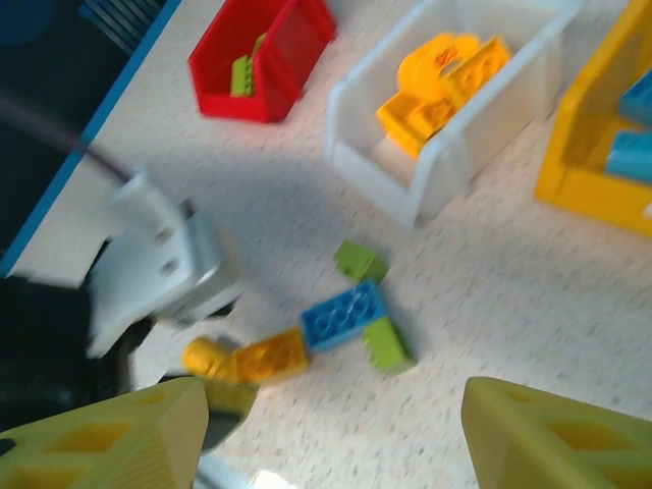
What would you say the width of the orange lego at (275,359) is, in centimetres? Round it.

Around 3 cm.

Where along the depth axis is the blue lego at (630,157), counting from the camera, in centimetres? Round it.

Around 25 cm.

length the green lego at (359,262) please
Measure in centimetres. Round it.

Around 4 cm.

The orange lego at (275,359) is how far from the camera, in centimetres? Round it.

Around 31 cm.

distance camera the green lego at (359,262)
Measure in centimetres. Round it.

Around 30 cm.

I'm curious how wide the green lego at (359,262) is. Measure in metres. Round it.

Around 0.03 m.

